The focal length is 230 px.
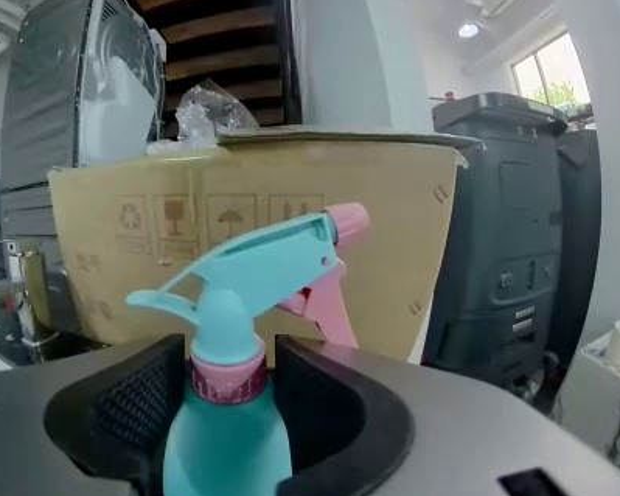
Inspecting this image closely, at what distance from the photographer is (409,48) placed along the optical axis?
1.378ft

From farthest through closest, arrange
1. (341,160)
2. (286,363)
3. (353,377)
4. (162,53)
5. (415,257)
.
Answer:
(162,53) → (415,257) → (341,160) → (286,363) → (353,377)

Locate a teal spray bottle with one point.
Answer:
[224, 442]

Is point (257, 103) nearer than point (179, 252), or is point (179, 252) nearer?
point (179, 252)

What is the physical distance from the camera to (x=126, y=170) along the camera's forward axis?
0.628 feet

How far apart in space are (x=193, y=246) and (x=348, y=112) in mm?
675

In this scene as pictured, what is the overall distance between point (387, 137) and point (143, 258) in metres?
0.286

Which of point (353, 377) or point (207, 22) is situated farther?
point (207, 22)

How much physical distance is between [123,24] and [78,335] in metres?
1.073

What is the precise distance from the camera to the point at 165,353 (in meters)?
0.083

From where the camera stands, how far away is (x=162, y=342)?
0.088 m

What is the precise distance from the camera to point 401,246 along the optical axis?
0.241m

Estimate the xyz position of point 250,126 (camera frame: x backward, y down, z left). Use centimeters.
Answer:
(-36.6, -21.2, 9.5)

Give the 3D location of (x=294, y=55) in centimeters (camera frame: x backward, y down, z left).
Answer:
(-150.7, -149.8, 3.1)

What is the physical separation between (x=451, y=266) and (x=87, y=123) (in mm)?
1154

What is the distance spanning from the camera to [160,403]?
0.078 meters

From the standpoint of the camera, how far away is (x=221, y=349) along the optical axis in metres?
0.094

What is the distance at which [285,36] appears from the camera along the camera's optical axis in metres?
1.238
